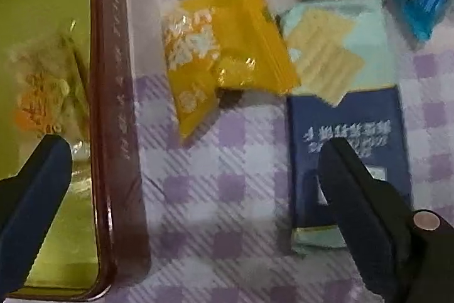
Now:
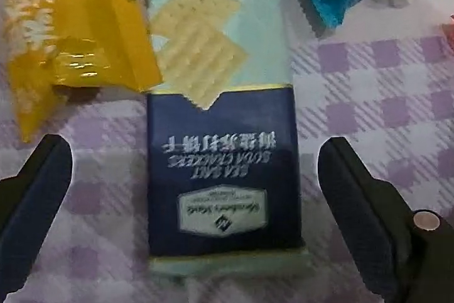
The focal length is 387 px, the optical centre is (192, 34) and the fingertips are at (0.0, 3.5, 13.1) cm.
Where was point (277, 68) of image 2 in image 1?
[387, 72]
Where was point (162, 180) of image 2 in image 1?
[303, 165]
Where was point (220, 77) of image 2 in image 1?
[344, 80]
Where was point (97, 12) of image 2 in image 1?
[245, 30]
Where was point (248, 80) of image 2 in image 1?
[366, 82]
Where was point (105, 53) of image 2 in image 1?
[255, 62]
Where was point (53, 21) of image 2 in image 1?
[215, 34]
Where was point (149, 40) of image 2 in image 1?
[287, 53]
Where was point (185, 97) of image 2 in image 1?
[318, 96]
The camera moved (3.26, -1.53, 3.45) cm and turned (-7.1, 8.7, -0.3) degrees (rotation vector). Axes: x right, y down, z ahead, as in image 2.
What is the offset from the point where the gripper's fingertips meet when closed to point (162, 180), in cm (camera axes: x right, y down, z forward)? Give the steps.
In image 1: (303, 165)
Lens distortion: too large to triangulate
Depth by eye ≈ 12.5 cm
Right of the camera ≈ -1.0 cm
Down from the camera ≈ 5.0 cm
Offset = (right, down, depth) - fingertips = (-1.0, 5.0, 12.5) - (0.0, 3.5, 13.1) = (-1.0, 1.5, -0.6) cm
If I closed now, would that point be between the fingertips? maybe
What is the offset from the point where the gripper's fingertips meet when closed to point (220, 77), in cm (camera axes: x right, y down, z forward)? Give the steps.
In image 1: (344, 80)
Lens distortion: too large to triangulate
Depth by eye ≈ 13.7 cm
Right of the camera = (x - centre x) · depth / focal length = (220 - 192) · 13.7 / 387 = 1.0 cm
Down from the camera = (y - centre y) · depth / focal length = (77 - 34) · 13.7 / 387 = 1.5 cm
Offset = (right, down, depth) - fingertips = (1.0, 1.5, 13.7) - (0.0, 3.5, 13.1) = (1.0, -2.0, 0.6) cm
If I closed now, would that point be between the fingertips? maybe
